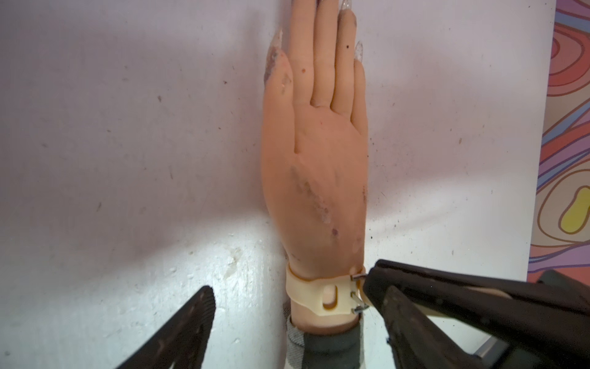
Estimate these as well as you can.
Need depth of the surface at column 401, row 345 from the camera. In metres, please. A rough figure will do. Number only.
0.08

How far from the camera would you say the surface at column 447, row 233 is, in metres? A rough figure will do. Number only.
0.26

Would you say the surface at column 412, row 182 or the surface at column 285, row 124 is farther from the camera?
surface at column 412, row 182

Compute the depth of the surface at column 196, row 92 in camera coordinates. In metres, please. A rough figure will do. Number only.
0.11

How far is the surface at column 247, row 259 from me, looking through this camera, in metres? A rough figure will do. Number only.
0.14

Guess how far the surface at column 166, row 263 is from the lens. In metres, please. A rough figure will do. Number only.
0.12

